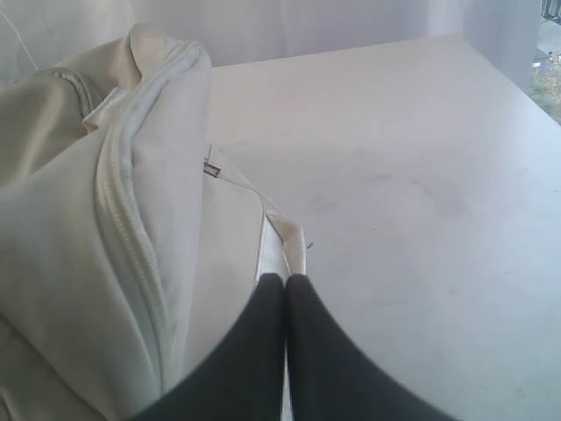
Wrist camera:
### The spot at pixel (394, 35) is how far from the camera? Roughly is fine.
Roughly 0.74 meters.

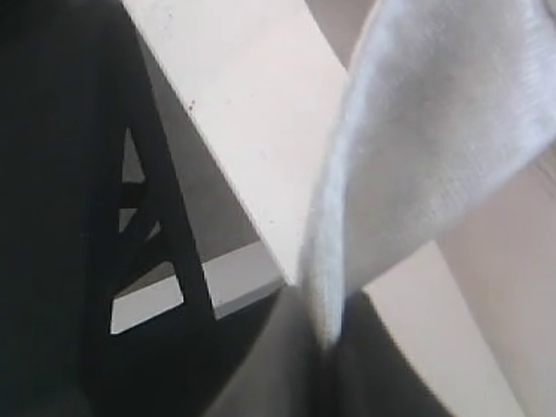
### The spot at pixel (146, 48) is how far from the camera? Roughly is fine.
Roughly 0.35 meters.

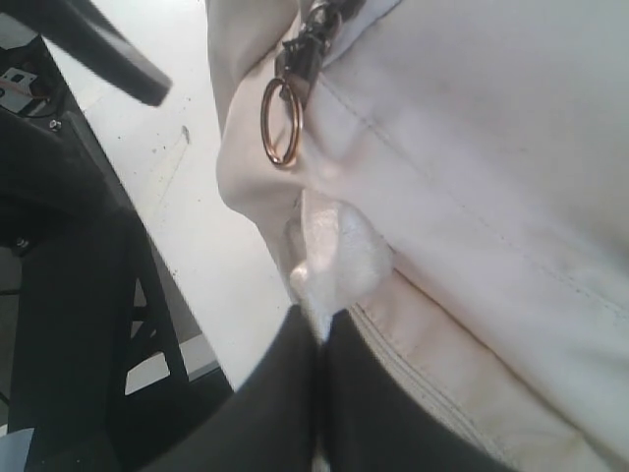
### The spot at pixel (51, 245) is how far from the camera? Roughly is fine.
Roughly 0.41 meters.

